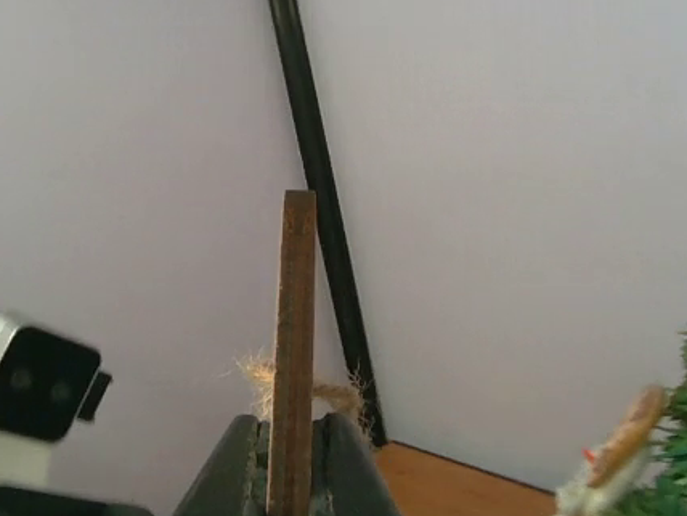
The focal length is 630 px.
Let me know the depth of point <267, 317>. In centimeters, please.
86.3
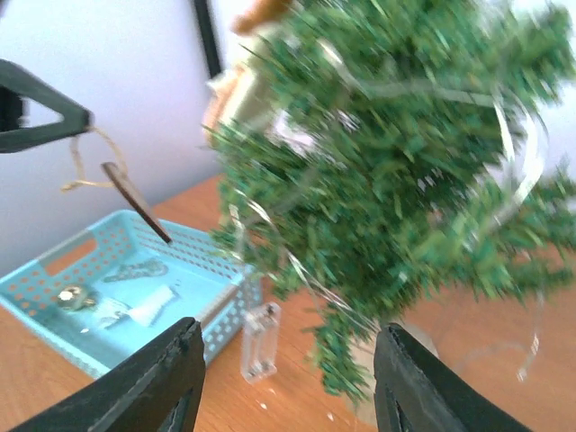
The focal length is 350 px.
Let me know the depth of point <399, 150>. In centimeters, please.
16.0
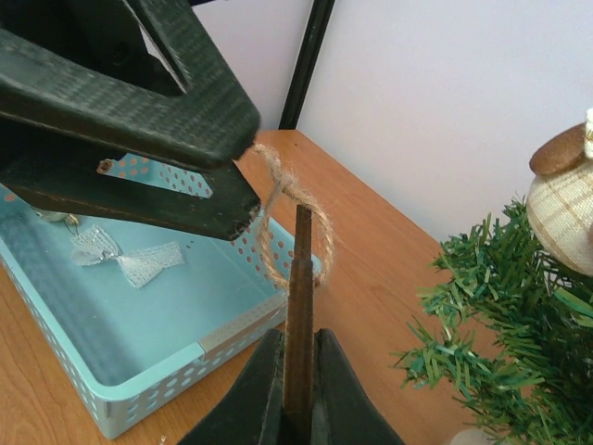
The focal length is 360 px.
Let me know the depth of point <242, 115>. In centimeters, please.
7.3
